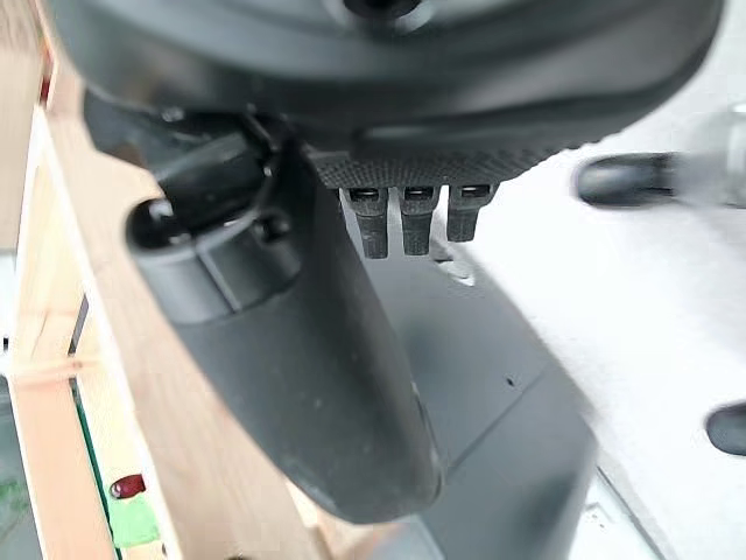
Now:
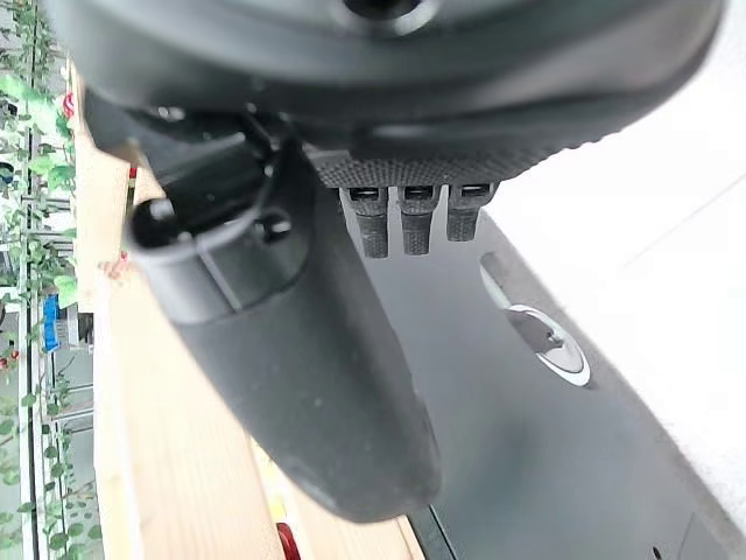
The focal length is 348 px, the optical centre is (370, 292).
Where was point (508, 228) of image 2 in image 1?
hidden
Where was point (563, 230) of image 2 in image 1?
hidden
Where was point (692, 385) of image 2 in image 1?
[532, 282]
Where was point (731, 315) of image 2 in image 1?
[552, 226]
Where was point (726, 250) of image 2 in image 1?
[548, 180]
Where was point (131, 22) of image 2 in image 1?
on the gripper
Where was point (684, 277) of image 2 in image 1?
[523, 203]
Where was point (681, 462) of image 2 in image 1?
[528, 341]
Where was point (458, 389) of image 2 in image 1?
hidden
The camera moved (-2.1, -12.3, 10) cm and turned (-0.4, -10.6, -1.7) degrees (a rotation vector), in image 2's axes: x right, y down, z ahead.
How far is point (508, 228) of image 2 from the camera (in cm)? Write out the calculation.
Match in image 1: hidden, so can't triangulate
Estimated depth ≈ 57.9 cm
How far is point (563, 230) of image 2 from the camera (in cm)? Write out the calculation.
Match in image 1: hidden, so can't triangulate
Estimated depth ≈ 51.5 cm
